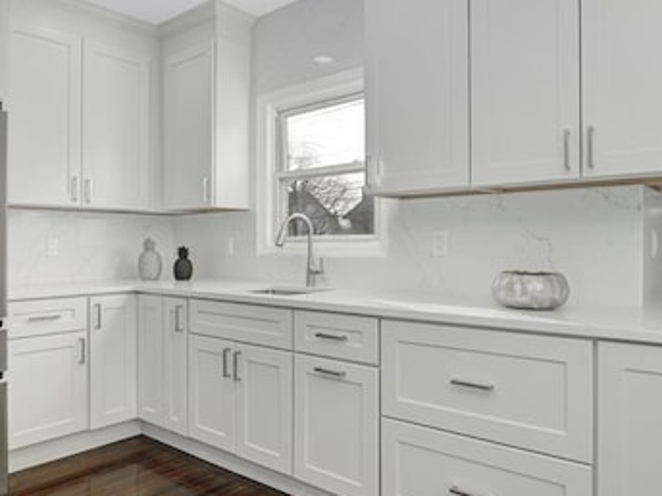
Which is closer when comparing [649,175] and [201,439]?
[649,175]

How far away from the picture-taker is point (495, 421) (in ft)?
6.11

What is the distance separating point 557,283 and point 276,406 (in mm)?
1323

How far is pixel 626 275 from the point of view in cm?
217

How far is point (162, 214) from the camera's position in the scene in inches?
159

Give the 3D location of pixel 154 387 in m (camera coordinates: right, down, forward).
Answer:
(-1.00, 0.79, 3.19)

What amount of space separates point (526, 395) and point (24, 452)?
8.30 ft

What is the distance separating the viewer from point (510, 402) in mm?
1831

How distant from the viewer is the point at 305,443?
2.42m

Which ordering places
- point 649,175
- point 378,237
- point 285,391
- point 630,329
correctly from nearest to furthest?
1. point 630,329
2. point 649,175
3. point 285,391
4. point 378,237

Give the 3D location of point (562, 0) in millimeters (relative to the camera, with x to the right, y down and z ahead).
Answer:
(841, -897, 1996)

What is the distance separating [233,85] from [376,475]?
8.14ft

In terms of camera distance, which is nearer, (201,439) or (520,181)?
(520,181)

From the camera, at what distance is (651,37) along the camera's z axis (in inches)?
71.9

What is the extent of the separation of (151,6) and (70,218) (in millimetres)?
1420

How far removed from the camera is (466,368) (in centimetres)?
193

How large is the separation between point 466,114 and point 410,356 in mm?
999

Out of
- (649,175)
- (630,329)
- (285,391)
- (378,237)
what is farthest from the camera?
(378,237)

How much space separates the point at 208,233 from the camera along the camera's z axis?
3.91 m

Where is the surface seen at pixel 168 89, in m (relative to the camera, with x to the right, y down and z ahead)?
(-1.09, -1.07, 3.73)

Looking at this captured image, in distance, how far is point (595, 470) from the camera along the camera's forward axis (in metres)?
1.66

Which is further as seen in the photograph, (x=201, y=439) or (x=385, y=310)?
(x=201, y=439)

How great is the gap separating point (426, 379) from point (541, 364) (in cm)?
44
